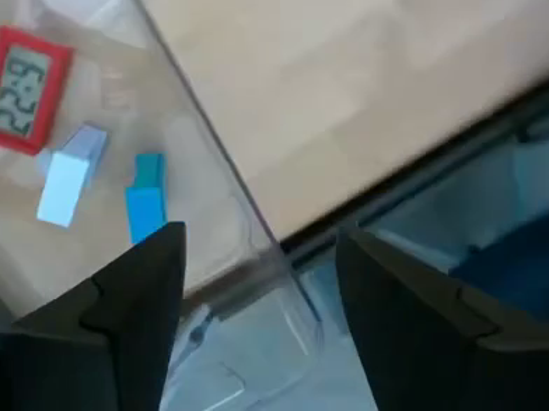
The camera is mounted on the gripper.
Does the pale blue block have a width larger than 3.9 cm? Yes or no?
No

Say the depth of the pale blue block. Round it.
21 cm or so.

